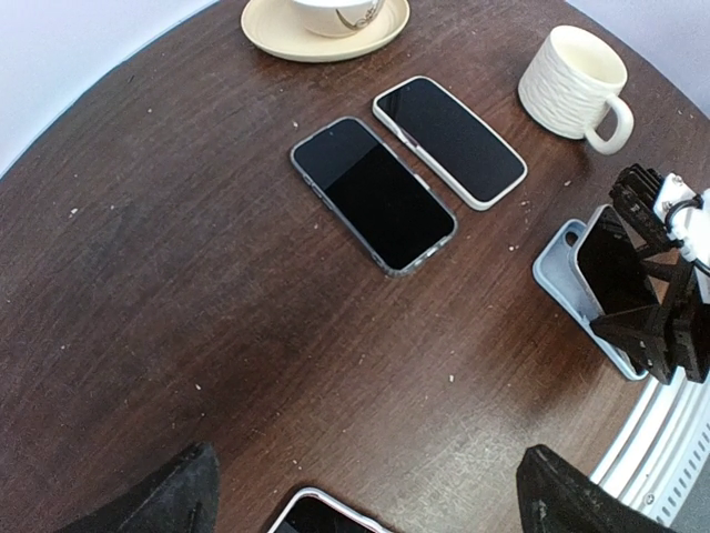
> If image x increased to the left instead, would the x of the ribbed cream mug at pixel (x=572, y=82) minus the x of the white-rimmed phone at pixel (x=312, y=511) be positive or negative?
Negative
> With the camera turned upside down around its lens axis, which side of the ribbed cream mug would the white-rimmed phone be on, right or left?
Right
